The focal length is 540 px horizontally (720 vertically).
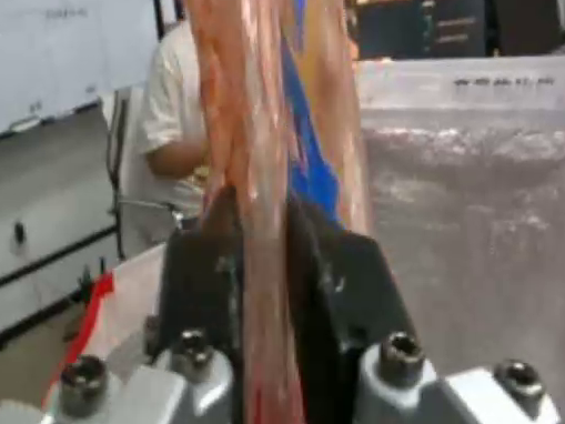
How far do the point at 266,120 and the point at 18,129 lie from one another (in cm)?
266.7

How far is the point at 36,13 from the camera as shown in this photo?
8.180 feet

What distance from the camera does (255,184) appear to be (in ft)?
0.421

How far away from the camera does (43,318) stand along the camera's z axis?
2.782 metres

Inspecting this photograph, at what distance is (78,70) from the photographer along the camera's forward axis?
8.826 ft

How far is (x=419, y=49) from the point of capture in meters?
1.285

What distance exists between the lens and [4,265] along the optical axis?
2.621m

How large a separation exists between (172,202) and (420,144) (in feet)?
5.009

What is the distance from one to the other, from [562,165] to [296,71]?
0.678 ft

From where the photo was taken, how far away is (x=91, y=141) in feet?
9.658

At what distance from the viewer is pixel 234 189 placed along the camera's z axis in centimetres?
13.3

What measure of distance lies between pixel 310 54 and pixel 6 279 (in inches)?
111.82

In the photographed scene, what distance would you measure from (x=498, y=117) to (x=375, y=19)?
100.6 cm

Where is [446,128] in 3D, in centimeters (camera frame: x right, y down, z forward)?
(9.2, -3.6, 32.1)

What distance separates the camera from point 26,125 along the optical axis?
2.486 m

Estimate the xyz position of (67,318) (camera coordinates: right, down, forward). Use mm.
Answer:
(-1168, 431, 2800)

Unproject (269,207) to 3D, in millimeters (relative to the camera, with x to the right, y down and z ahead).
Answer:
(-3, -1, 128)
